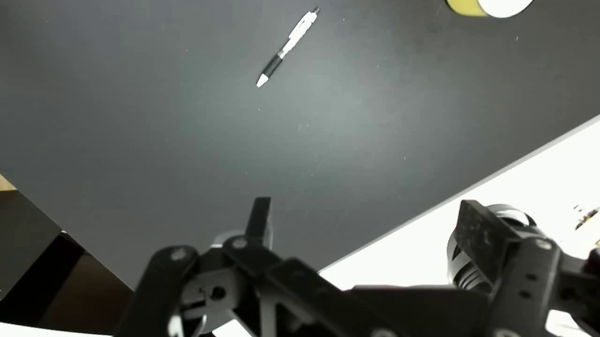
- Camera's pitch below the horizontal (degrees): 64°
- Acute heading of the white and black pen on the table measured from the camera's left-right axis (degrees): 49°
